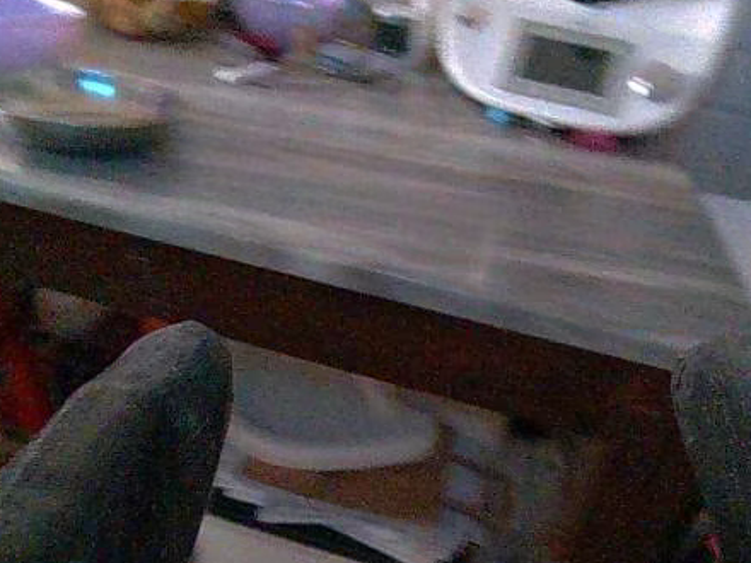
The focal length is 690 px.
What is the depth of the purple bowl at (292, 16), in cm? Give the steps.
Real span ≈ 11.9 cm
Edge pixels: (232, 0), (334, 28)
Apparent span = √((334 - 232)² + (28 - 0)²) = 106 px
Depth = focal length × real span / apparent span = 690 × 11.9 / 106 = 77.5 cm
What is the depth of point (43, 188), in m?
0.386
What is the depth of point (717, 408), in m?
0.089
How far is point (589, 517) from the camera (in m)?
0.423
